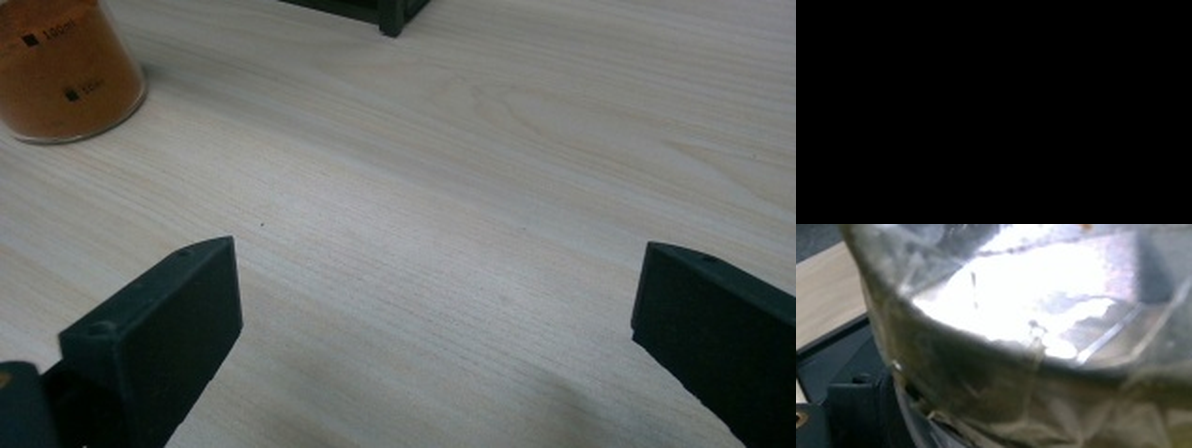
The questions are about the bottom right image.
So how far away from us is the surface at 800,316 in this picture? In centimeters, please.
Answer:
Looks like 40.5cm.
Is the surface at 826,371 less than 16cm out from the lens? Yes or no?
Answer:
No.
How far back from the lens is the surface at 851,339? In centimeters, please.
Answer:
Its depth is about 39.7cm.
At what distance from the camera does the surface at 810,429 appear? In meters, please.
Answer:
Its depth is about 0.070m.
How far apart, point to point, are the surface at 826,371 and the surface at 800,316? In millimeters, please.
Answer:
About 62mm.
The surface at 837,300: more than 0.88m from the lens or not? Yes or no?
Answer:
No.
